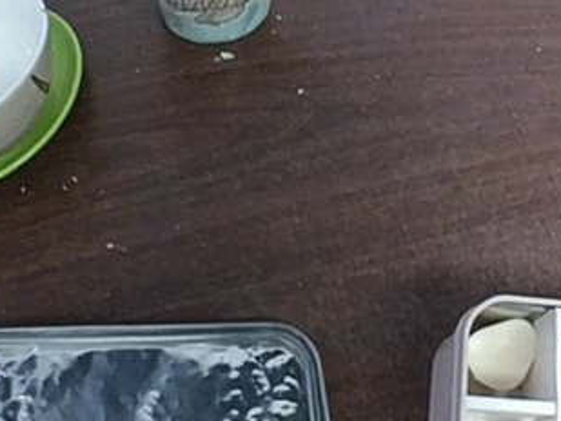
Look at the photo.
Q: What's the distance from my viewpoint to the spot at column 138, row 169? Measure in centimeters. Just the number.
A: 33.9
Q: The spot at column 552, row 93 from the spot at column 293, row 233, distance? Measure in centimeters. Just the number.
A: 19.9
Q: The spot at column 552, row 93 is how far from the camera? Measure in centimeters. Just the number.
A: 36.8
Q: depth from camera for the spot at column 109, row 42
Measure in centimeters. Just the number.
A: 38.7
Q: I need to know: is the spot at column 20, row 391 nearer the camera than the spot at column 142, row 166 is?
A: yes
